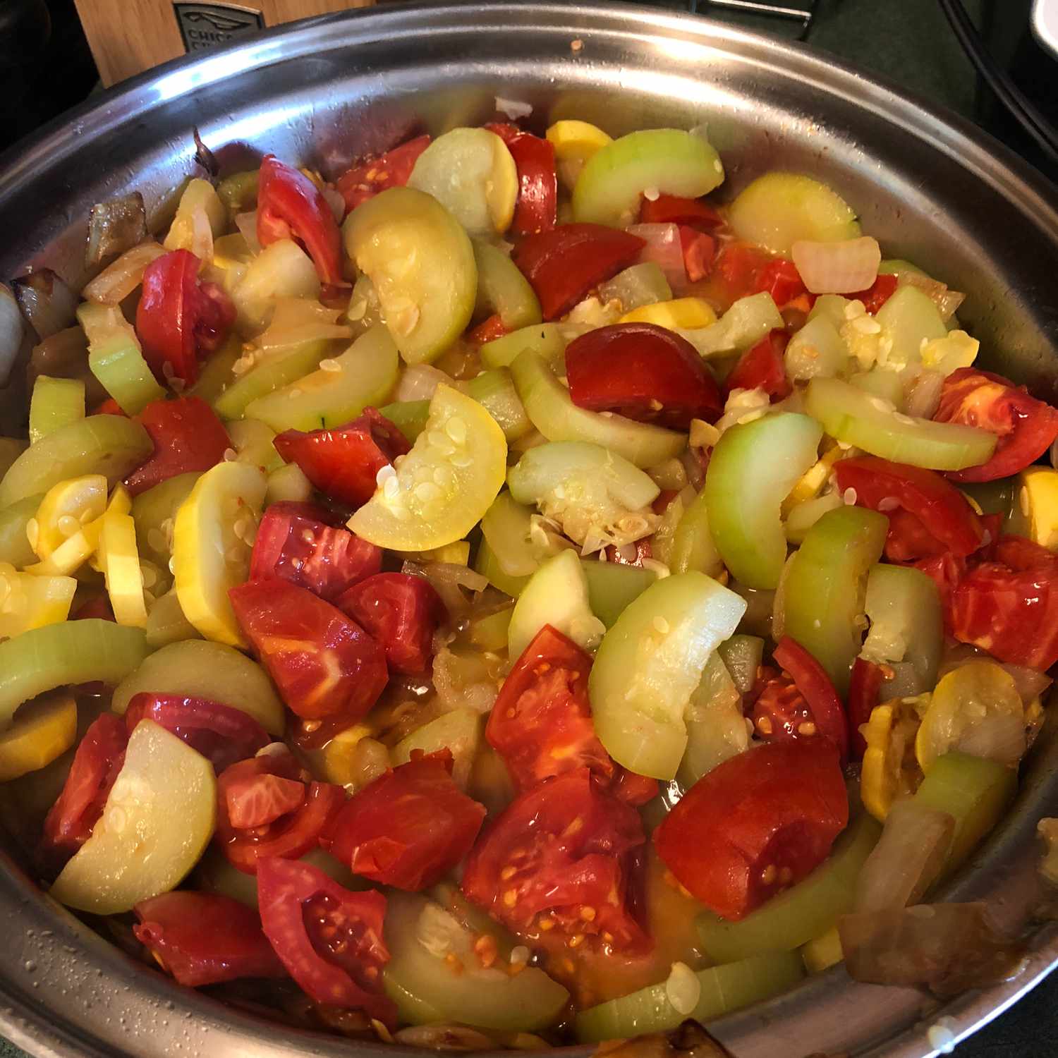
In reality, the quartered tomato piece seen at column 755, row 823 is 3.5 centimeters wide.
The real-world width of the browned onion piece seen at column 929, row 947 is close to 1.9 centimeters.
The browned onion piece seen at column 929, row 947 lies at roughly 31.9 centimeters from the camera.
Along the camera's viewing axis, the quartered tomato piece seen at column 755, row 823 is 34.7 centimeters out.
